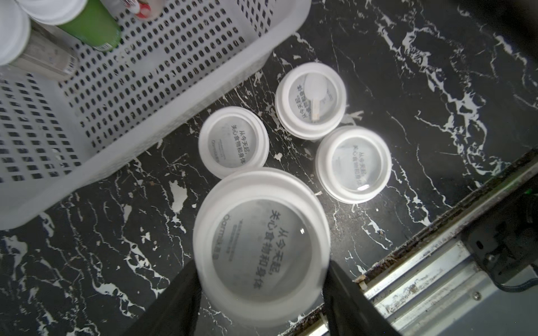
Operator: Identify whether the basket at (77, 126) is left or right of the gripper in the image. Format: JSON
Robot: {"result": "left"}
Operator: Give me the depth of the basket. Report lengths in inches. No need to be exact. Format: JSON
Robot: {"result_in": 10}
